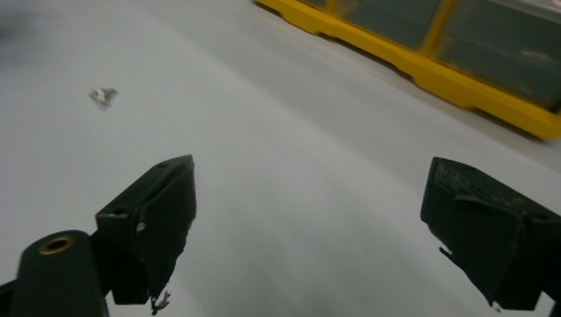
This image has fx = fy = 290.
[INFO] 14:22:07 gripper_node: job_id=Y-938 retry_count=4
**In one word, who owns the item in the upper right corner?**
Unknown

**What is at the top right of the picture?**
A yellow-framed case with clear panels

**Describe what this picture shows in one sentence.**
Two dark gripper fingers reach over a pale surface with a small silvery object on it and part of a yellow-framed case at the top right.

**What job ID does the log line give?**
The job ID is Y-938.

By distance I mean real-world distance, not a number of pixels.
**What's the spatial distance between the spot at (461, 241) and the spot at (539, 138)? Reply in plain English.**
Somewhere around 0.261 meters.

